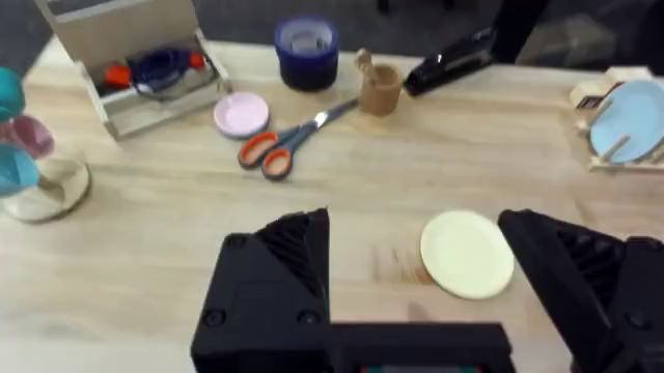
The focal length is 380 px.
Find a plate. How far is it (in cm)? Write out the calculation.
Location: (633, 118)
Edges: (626, 83), (626, 161)
Span in the image = 161 − 83 = 78 px
True span ≈ 11.1 cm
Distance from the camera = focal length × true span / span in the image = 380 × 11.1 / 78 = 54.1 cm
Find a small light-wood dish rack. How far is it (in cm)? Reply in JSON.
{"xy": [588, 93], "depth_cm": 59.1}
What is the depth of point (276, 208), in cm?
49.7
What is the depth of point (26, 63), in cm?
180.0
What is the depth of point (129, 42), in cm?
56.4
